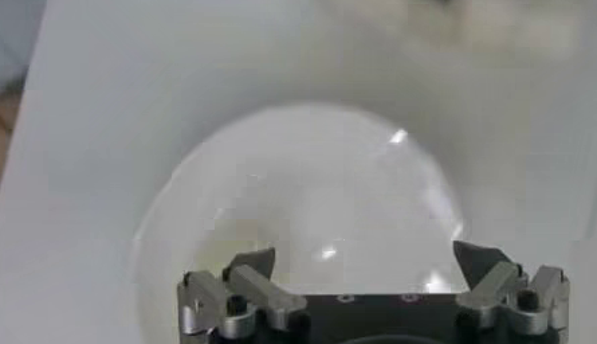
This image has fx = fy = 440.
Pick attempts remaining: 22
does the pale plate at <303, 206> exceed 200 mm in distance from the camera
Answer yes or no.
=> yes
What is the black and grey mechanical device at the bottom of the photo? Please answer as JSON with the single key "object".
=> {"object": "robot gripper"}
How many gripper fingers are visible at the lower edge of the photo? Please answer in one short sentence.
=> There are two gripper fingers visible.
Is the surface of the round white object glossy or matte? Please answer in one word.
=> Glossy
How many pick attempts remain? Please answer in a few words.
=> 22 pick attempts
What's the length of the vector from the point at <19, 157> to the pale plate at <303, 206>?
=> 239 mm
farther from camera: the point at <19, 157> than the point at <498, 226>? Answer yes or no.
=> no
